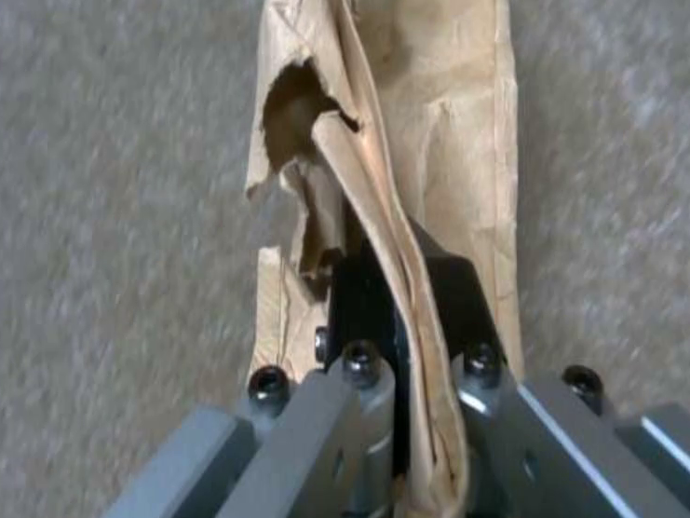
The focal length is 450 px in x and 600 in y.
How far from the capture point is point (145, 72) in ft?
0.62

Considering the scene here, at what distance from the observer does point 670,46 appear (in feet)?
0.64

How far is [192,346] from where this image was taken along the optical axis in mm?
154

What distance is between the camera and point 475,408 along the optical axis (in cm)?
9.2

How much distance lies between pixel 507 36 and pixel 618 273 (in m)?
0.07

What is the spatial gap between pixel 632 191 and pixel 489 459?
122 mm

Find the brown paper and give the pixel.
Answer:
(399,156)

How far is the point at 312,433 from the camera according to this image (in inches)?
3.00

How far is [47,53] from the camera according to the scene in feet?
0.62

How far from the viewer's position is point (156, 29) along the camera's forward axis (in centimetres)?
19.5

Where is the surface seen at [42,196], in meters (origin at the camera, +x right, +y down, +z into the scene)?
(-0.111, -0.017, 0.169)

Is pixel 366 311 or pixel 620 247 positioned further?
pixel 620 247

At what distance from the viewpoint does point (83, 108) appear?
0.18 metres

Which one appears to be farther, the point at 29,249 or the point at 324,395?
the point at 29,249

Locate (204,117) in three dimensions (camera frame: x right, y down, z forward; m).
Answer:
(-0.056, -0.042, 0.182)

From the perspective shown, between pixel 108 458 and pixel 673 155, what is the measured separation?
222 mm

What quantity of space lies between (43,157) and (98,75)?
33 millimetres

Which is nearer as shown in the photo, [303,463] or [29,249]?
[303,463]
